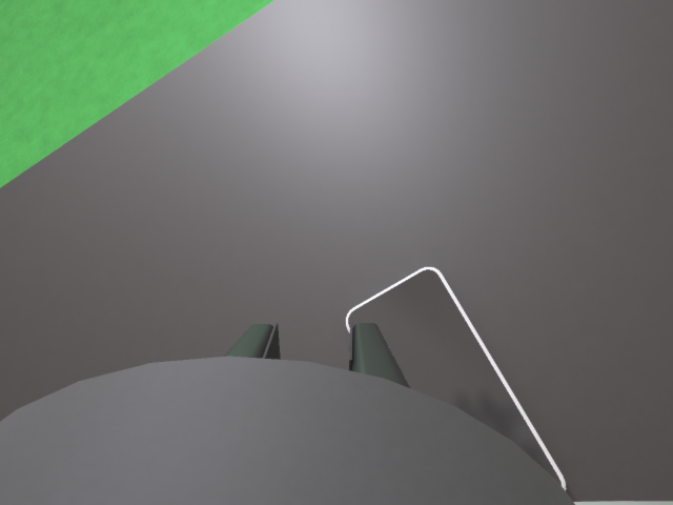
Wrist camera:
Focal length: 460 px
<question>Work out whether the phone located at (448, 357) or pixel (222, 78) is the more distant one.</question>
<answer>pixel (222, 78)</answer>
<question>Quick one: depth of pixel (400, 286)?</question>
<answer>30.2 centimeters</answer>
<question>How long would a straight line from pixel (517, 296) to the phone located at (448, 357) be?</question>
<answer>5.7 centimeters</answer>
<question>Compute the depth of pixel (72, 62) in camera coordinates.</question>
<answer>166.2 centimeters</answer>
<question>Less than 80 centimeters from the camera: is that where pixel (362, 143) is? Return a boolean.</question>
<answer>true</answer>
